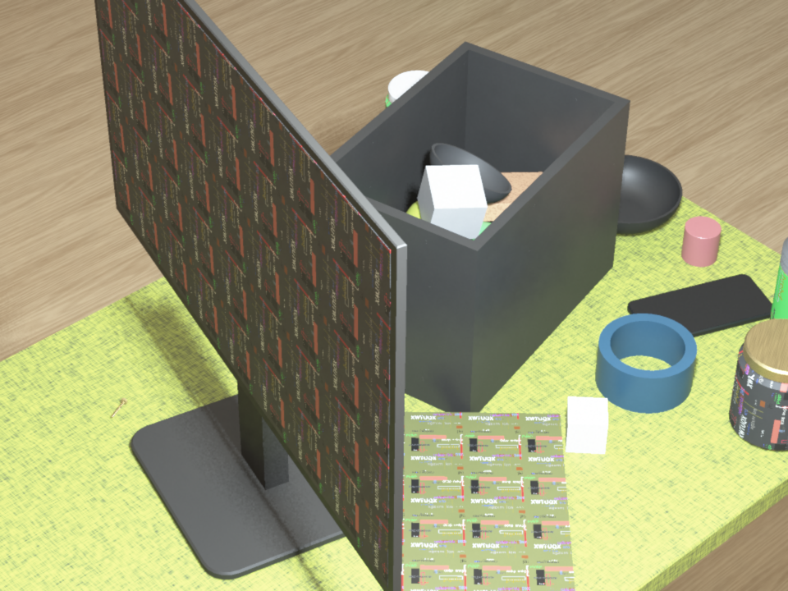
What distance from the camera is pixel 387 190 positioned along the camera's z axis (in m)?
2.014

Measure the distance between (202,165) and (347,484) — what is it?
31.2cm

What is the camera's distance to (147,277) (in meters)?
3.229

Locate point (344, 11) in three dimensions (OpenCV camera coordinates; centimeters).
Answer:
(-10.0, -57.2, 388.1)

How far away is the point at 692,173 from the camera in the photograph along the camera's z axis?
11.372 ft

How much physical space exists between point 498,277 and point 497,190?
0.177m

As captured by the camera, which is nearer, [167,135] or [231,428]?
[167,135]

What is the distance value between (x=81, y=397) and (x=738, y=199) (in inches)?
68.63

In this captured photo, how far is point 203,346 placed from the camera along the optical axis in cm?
201.8

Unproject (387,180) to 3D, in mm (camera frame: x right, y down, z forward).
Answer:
(-7, -119, 2006)

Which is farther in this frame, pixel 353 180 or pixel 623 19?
pixel 623 19

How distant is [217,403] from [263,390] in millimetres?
229

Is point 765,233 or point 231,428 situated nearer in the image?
point 231,428

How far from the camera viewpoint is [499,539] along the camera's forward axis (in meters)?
1.790

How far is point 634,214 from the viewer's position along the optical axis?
7.189 feet

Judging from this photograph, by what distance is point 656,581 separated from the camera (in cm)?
178.6

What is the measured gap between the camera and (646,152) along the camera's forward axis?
138.40 inches
